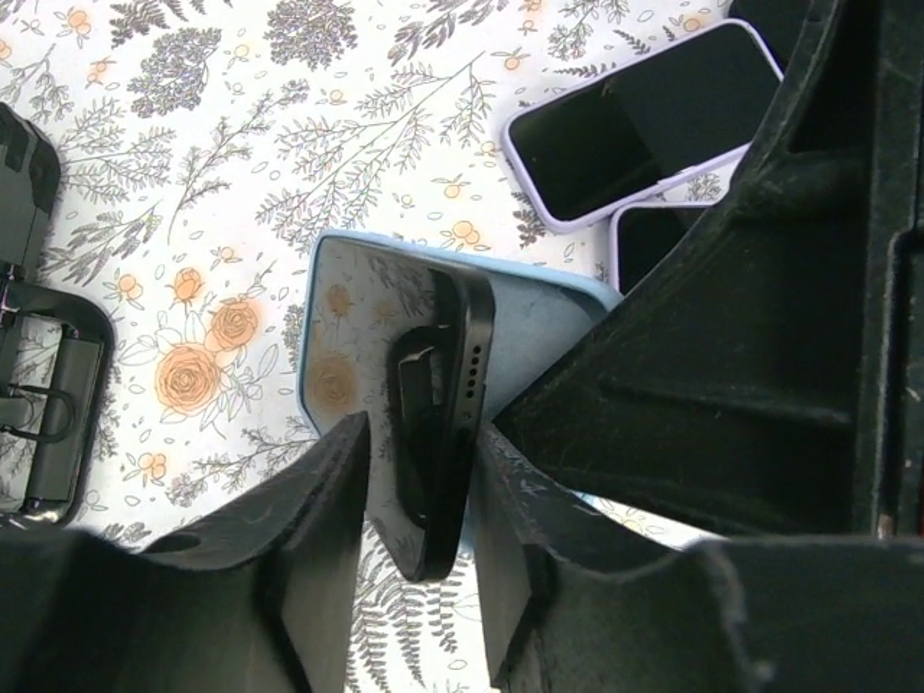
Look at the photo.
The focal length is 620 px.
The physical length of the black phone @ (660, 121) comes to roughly 15 centimeters.
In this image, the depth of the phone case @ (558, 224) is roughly 34 centimeters.
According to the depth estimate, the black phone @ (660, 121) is 34 centimeters from the camera.
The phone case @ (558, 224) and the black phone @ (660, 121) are 8 centimeters apart.
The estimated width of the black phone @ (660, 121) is 7 centimeters.
